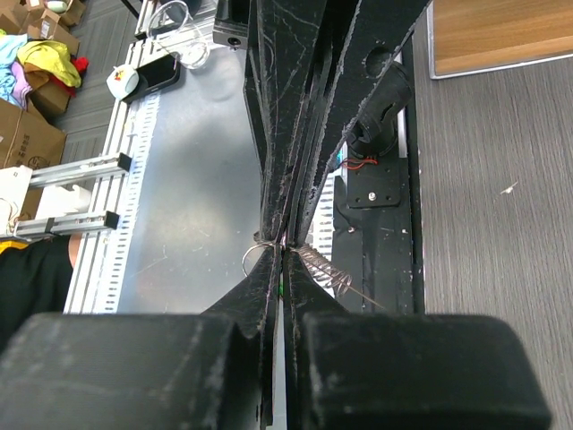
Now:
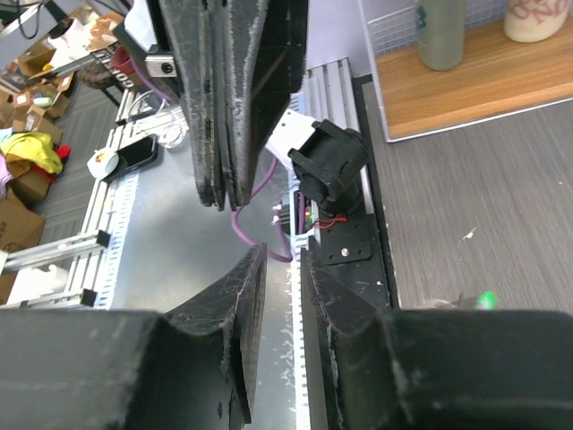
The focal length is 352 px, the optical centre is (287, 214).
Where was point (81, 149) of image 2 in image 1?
[98, 62]
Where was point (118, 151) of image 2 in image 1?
[138, 69]
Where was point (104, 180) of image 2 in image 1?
[124, 100]
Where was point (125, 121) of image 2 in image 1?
[145, 35]
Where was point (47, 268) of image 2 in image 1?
[70, 187]
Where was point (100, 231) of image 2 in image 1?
[121, 154]
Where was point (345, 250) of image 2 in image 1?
[372, 194]
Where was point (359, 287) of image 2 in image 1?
[383, 233]
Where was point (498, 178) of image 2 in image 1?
[552, 129]
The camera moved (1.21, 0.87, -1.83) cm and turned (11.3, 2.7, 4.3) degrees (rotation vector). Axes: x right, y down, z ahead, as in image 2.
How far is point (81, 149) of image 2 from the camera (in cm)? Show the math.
Match in image 1: (98, 62)
Lens distortion: small
Corrected for the turn = (98, 62) rotated by (-11.3, -2.7, -4.3) degrees = (80, 150)
Parallax in x = 80 - 81 = -1 px, too small to triangulate
Depth ≈ 238.6 cm
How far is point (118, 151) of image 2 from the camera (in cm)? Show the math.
Match in image 1: (138, 69)
Lens distortion: small
Corrected for the turn = (138, 69) rotated by (-11.3, -2.7, -4.3) degrees = (119, 154)
Parallax in y = 154 - 151 = 3 px, too small to triangulate
Depth ≈ 78.0 cm
